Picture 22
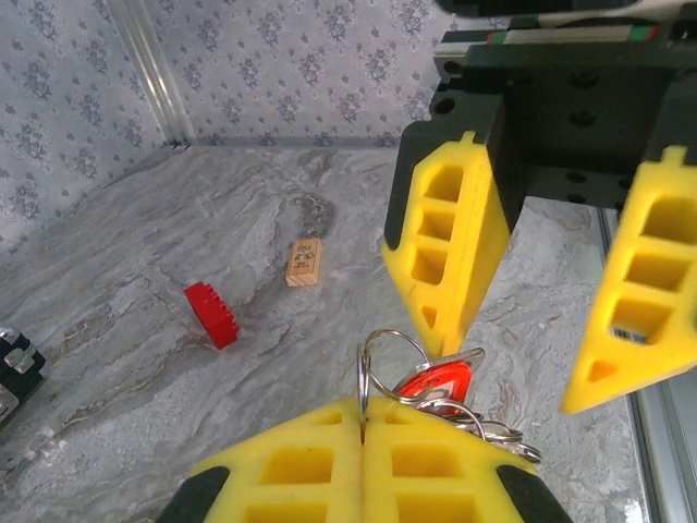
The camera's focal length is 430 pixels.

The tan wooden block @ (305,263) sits 35.1 cm from the gripper's fingertips.
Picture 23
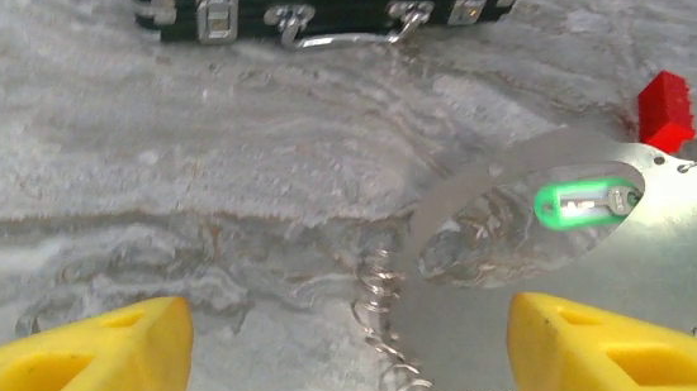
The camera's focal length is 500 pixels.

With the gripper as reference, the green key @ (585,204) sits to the right.
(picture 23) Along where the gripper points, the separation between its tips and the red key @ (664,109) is 27.2 cm.
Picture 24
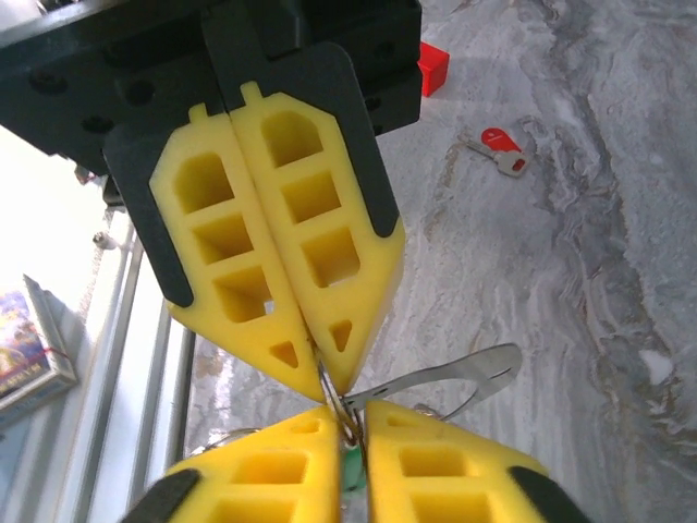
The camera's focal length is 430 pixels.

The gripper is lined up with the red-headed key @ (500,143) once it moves 12.6 cm right and 1.0 cm up.
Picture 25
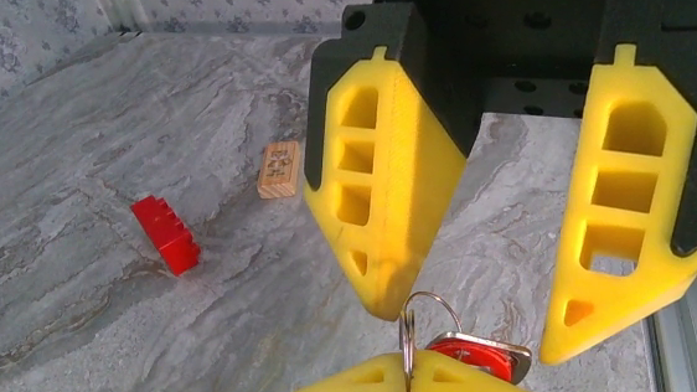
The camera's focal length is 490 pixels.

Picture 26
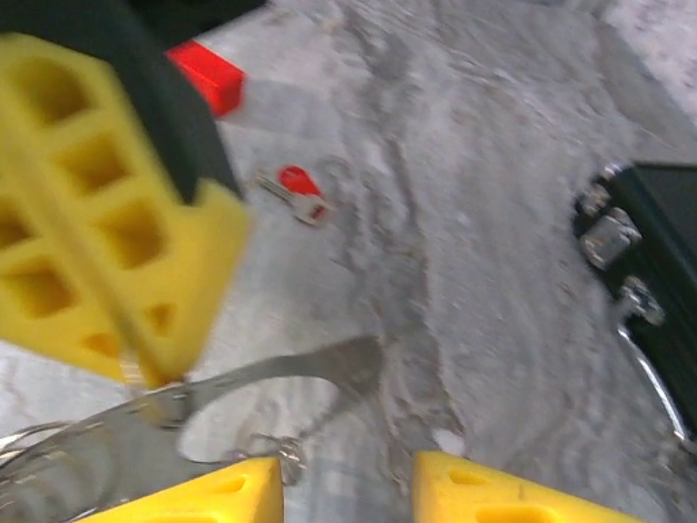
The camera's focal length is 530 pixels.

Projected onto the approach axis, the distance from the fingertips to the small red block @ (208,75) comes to 33.1 cm.
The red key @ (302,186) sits 29.8 cm from the gripper's fingertips.
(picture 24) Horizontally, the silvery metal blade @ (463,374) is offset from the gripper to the right.
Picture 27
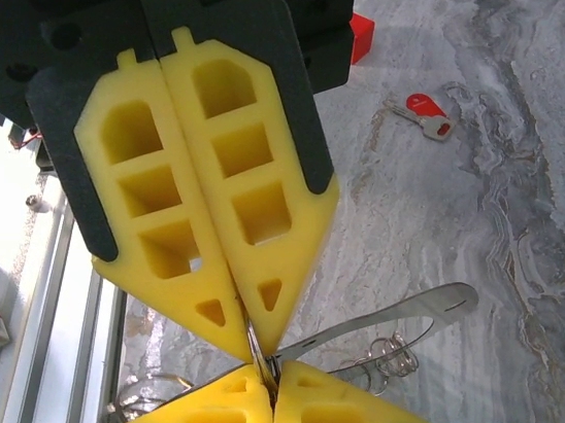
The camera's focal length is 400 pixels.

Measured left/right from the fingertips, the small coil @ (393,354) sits 7.5 cm right.
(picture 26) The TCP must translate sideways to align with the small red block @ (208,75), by 9.5 cm left.
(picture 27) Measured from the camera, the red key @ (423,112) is 33.9 cm away.
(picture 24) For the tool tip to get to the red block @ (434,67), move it 7.3 cm right, 6.7 cm up and 33.5 cm forward.
